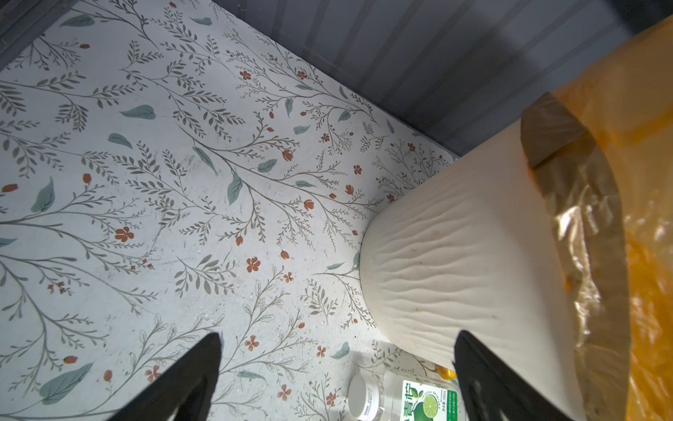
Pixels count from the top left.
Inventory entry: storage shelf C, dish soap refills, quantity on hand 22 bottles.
Prompt: what's the real distance the spot at pixel (x=303, y=196) to the lime-labelled bottle @ (x=426, y=399)
Measure in cm. Use a full sentence.
Response: The real-world distance between the spot at pixel (x=303, y=196) and the lime-labelled bottle @ (x=426, y=399) is approximately 28.6 cm.

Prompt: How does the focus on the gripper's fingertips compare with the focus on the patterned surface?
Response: The fingertips are noticeably blurrier.

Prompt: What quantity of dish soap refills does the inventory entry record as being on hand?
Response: 22 bottles

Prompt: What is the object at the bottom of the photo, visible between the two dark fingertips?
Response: A bottle with a white cap

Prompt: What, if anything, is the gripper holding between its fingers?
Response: The gripper is holding nothing, as its fingers are open.

